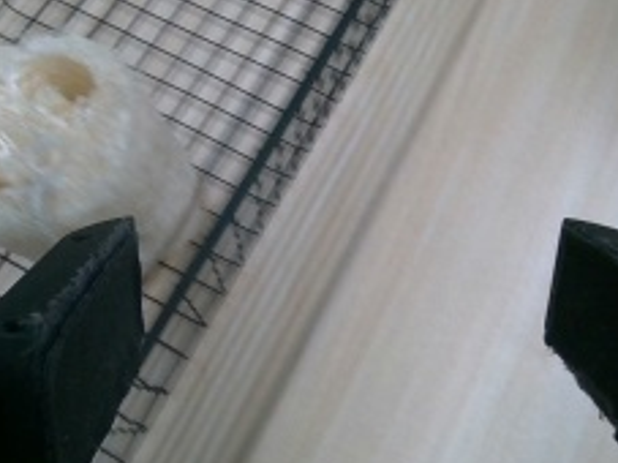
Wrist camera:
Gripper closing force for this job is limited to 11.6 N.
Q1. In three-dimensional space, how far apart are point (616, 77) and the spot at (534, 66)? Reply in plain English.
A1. The distance of point (616, 77) from the spot at (534, 66) is about 36 millimetres.

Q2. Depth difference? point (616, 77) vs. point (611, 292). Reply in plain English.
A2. Depth-wise, point (616, 77) exceeds point (611, 292) by 172 millimetres.

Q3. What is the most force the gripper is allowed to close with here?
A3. 11.6 N

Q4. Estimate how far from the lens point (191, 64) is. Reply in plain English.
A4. The z-distance from the camera to point (191, 64) is 243 millimetres.

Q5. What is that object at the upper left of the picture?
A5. A pale, fibrous loofah-like thing with a hole

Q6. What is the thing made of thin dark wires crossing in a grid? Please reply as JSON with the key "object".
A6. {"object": "wire mesh"}

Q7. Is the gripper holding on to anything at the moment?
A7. No, there is nothing between its jaws.

